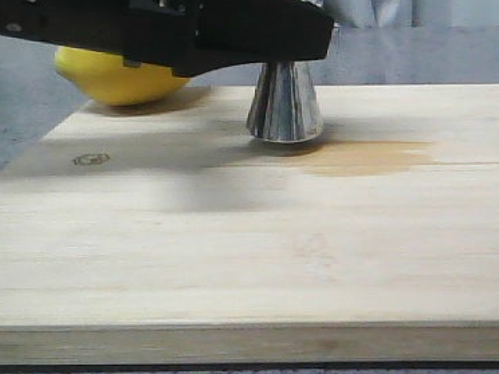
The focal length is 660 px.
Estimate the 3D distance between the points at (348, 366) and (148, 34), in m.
0.131
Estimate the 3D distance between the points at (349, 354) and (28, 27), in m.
0.186
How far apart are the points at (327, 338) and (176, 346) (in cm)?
4.7
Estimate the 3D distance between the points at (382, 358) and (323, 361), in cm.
1.8
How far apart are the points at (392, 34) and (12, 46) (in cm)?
53.4
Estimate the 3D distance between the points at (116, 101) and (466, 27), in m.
0.513
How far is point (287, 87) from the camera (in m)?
0.325
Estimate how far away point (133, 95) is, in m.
0.383
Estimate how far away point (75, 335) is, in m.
0.203
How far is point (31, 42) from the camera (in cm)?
27.4
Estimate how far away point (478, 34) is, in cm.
79.2
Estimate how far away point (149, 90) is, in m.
0.388
